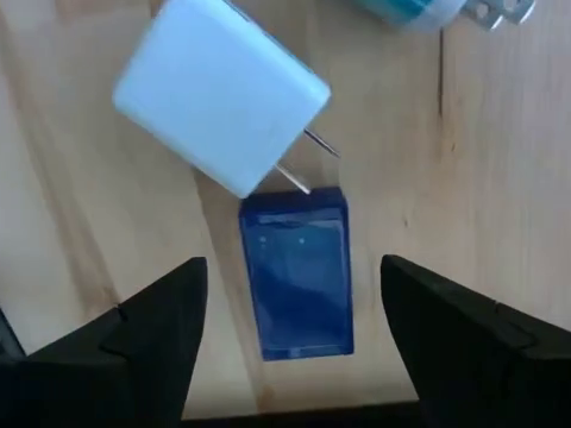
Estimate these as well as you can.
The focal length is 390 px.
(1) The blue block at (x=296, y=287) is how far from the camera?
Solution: 13.5 cm
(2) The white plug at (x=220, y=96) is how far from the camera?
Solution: 9.8 cm
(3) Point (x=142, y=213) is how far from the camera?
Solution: 14.1 cm
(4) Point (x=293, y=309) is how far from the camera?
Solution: 13.9 cm
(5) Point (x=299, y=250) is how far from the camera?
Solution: 12.9 cm
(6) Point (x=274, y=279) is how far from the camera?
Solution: 13.4 cm
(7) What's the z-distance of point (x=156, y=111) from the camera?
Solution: 9.9 cm
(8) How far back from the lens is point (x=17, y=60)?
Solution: 11.9 cm
